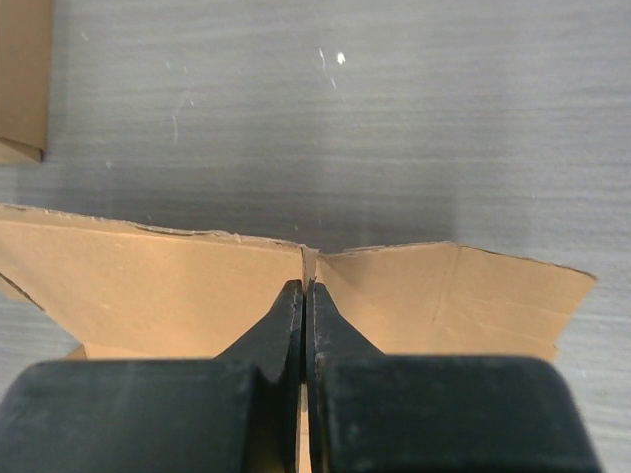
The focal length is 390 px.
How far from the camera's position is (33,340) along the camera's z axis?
41.9 centimetres

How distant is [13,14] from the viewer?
388 mm

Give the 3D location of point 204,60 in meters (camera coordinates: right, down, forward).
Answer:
(-0.112, -0.177, 0.392)

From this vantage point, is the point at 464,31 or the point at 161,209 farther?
the point at 161,209

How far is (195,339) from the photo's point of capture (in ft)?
0.858

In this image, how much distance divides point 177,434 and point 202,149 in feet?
1.267

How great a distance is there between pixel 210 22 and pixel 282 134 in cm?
14.1

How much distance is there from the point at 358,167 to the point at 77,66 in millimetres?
329

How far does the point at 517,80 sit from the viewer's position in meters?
0.335

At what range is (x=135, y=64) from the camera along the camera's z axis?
0.407 metres

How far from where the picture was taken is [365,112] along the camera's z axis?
0.359 meters

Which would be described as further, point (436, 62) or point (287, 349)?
point (436, 62)

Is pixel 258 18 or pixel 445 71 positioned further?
pixel 258 18

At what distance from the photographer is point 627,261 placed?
12.37 inches

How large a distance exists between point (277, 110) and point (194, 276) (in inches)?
8.43

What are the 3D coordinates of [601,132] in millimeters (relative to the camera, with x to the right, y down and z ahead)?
(232, -85, 321)

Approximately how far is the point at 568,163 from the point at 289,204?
239 millimetres

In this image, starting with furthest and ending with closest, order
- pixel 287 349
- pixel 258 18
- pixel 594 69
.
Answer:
pixel 258 18, pixel 594 69, pixel 287 349

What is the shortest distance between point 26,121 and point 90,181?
0.286 ft

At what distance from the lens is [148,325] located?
267 millimetres

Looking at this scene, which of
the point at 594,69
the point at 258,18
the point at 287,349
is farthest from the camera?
the point at 258,18

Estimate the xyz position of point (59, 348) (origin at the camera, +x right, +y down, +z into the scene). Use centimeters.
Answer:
(-27.5, 12.0, 41.2)

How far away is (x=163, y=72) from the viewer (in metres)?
0.400
